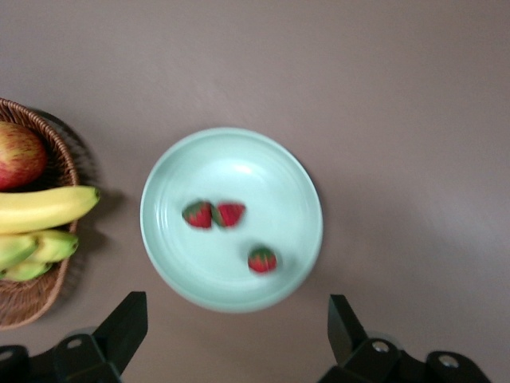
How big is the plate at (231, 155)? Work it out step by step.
Real size ≈ 20.1 cm
Opposite edges: (231, 128), (231, 312)
Size in the image = 312 − 128 = 184 px
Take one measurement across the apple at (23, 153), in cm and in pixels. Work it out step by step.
Real size ≈ 6.1 cm
Opposite edges: (23, 127), (23, 184)
Size in the image = 184 − 127 = 57 px
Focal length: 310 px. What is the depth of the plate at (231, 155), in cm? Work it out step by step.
Depth = focal length × real size / size in the image = 310 × 20.1 / 184 = 33.9 cm
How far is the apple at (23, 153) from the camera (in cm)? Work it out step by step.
Depth = focal length × real size / size in the image = 310 × 6.1 / 57 = 33.2 cm
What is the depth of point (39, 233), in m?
0.319
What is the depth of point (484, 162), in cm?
31.6
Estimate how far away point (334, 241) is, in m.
0.346
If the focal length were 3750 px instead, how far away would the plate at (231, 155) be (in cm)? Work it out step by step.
Depth = focal length × real size / size in the image = 3750 × 20.1 / 184 = 409.6 cm
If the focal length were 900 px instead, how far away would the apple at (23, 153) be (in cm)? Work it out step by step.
Depth = focal length × real size / size in the image = 900 × 6.1 / 57 = 96.3 cm
